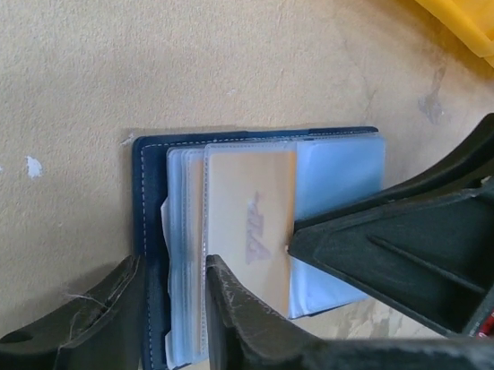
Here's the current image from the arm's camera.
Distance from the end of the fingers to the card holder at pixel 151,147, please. roughly 4.7 centimeters
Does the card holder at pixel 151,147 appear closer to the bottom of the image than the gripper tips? no
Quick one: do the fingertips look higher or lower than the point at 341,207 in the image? lower
